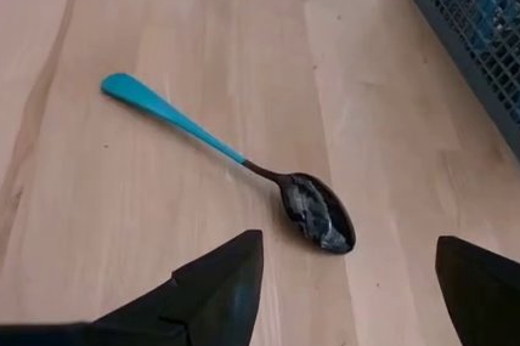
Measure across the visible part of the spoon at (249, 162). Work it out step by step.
True span ≈ 18.9 cm
Opposite edges: (126, 74), (355, 239)
Span in the image = √((355 − 126)² + (239 − 74)²) = 282 px
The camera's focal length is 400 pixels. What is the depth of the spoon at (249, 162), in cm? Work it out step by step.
Depth = focal length × true span ÷ span in the image = 400 × 18.9 ÷ 282 = 26.8 cm
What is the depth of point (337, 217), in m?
0.260
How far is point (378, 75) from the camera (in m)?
0.371
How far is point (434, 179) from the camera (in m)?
0.328
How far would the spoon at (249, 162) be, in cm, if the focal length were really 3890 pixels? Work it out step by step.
Depth = focal length × true span ÷ span in the image = 3890 × 18.9 ÷ 282 = 260.7 cm
